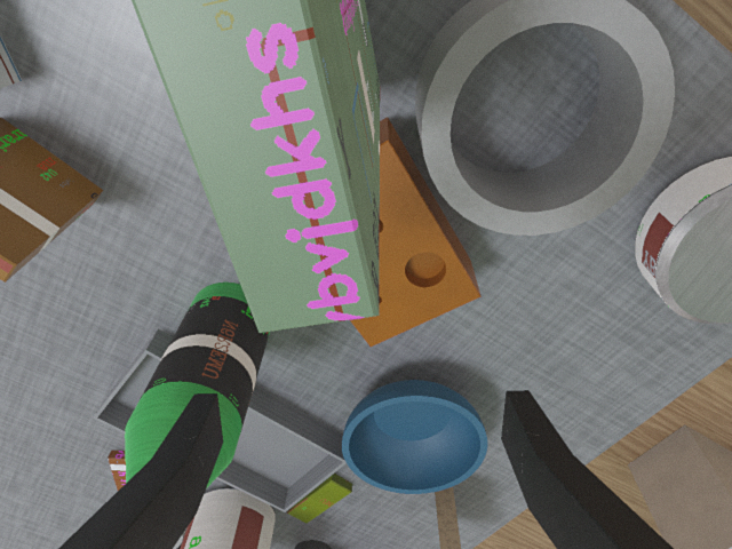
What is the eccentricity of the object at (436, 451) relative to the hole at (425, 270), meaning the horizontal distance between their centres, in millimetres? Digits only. 134
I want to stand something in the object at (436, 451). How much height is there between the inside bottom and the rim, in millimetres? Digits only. 28
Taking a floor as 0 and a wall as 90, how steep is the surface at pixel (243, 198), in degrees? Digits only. 0
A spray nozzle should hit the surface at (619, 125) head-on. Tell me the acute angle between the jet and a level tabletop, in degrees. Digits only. 0
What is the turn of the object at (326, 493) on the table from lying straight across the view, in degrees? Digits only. 48
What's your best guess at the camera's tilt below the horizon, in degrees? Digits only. 58
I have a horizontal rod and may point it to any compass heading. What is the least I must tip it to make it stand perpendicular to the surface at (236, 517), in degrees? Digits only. 0
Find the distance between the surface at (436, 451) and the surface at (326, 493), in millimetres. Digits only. 98
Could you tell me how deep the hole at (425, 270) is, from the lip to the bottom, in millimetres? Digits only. 8
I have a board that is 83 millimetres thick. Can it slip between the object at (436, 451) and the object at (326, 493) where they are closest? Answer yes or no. no
